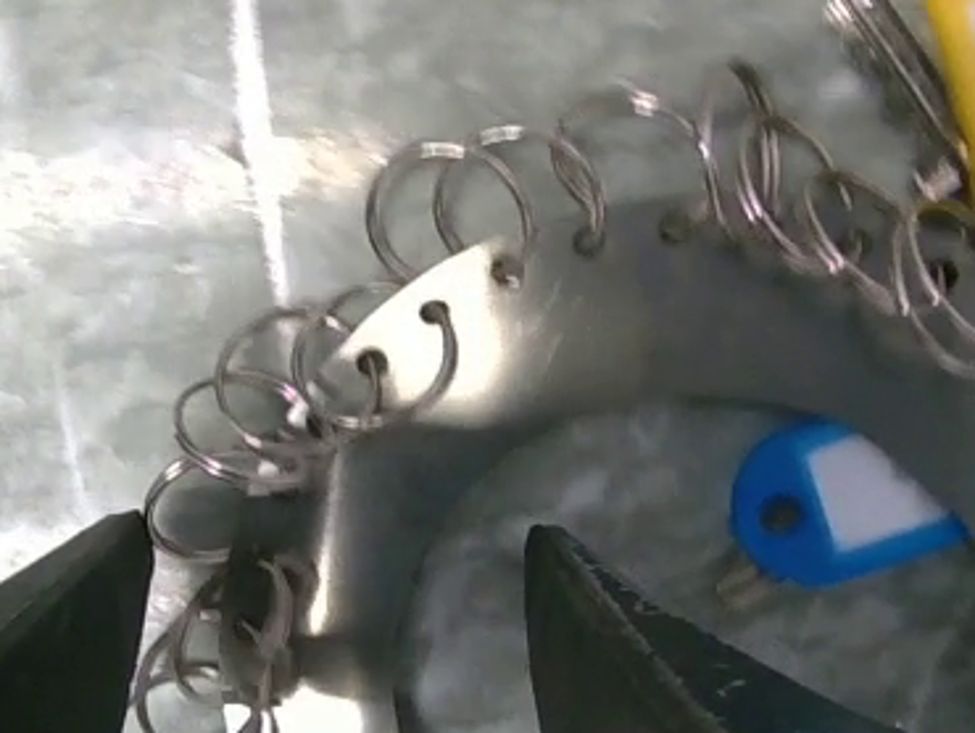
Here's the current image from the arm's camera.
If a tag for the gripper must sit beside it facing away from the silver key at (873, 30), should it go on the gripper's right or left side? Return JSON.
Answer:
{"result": "left"}
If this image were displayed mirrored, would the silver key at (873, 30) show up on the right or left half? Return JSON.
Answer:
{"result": "left"}
